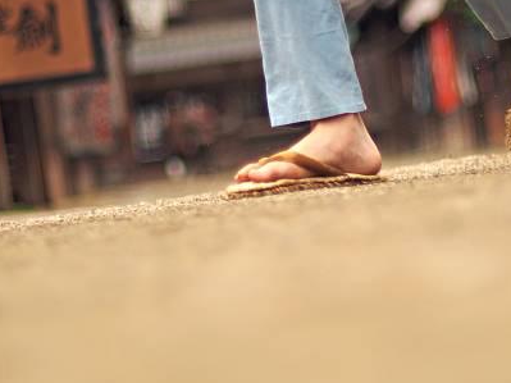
the straw sandal at (299, 185) length estimate ... 0.25 m
the straw sandal at (299, 185) depth estimate ... 2.31 m
